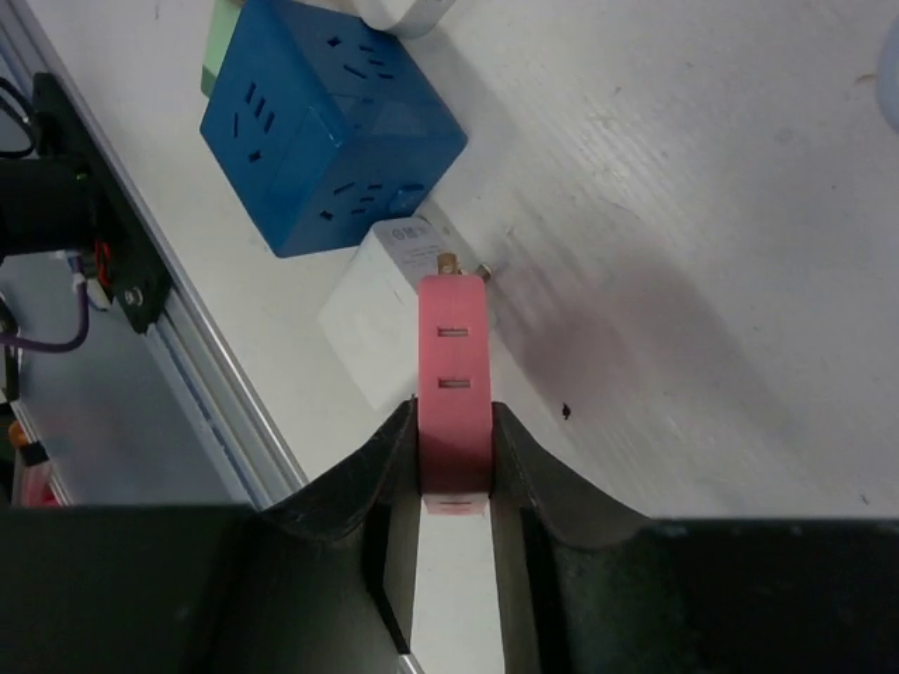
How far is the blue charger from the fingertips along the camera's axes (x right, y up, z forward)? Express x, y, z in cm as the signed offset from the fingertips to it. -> (-3.7, 8.1, 0.9)
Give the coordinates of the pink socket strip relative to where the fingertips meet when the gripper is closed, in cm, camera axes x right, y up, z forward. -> (0.0, 1.5, -1.3)
